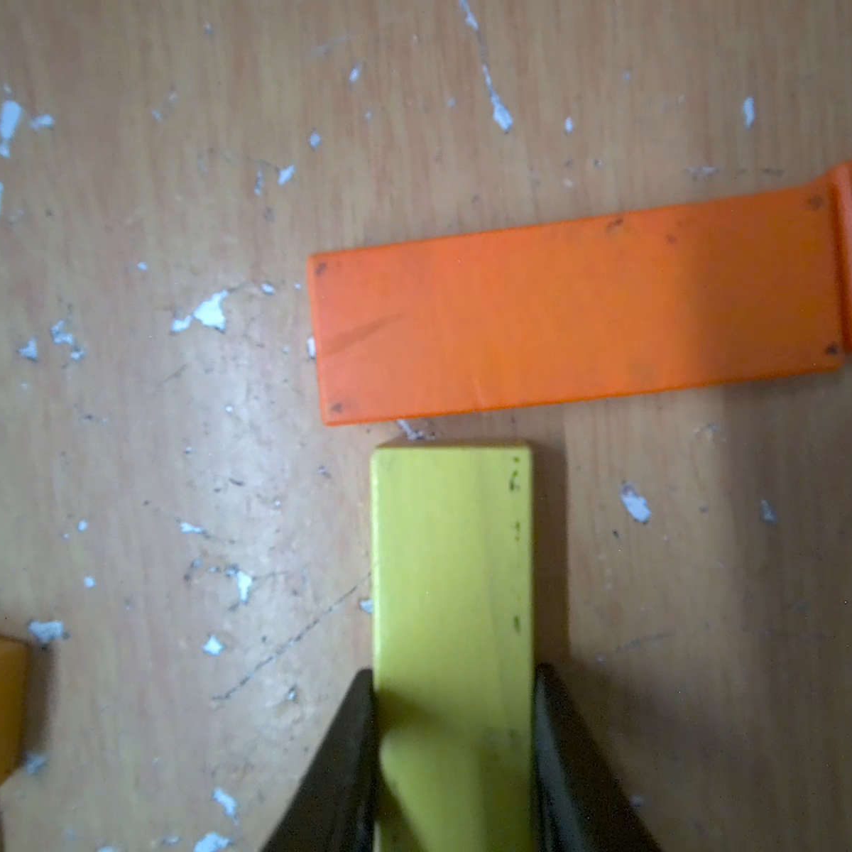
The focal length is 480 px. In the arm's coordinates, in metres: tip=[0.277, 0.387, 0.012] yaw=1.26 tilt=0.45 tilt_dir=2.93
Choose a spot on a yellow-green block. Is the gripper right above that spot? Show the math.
Yellow-green block: at (451, 552)
Where the gripper would land: (445, 694)
Gap right in the picture ≈ 0.001 m
Gap up in the picture ≈ 0.029 m
Picture right, in the arm's axes = (cos(yaw), sin(yaw)) = (cos(1.26), sin(1.26)) = (0.306, 0.952)
Picture up, in the arm's axes = (-sin(yaw), cos(yaw)) = (-0.952, 0.306)
Move = gap right × picture right + gap up × picture up = 0.001 × (0.306, 0.952) + 0.029 × (-0.952, 0.306) = (-0.027, 0.010) m
Target = tip + move = (0.277, 0.387) + (-0.027, 0.010) = (0.250, 0.397) m
Distance to move = √((-0.027)² + 0.010²) = 0.029 m
Lined up (within 0.02 m)? 0.029 ≥ 0.02, so no
